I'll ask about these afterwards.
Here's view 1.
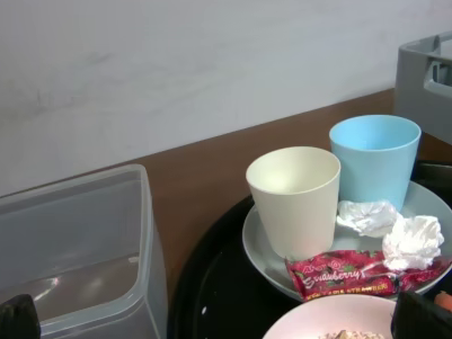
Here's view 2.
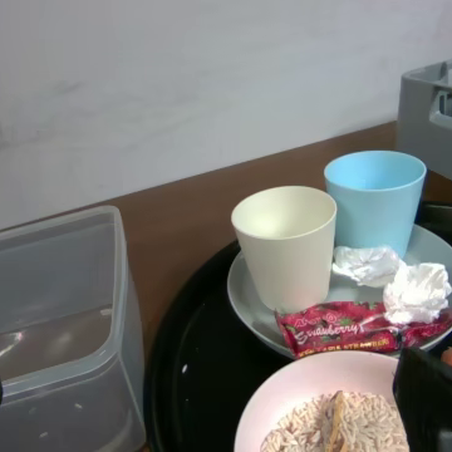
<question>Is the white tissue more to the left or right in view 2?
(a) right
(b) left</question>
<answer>(a) right</answer>
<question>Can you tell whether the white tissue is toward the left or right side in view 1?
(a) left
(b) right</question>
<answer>(b) right</answer>
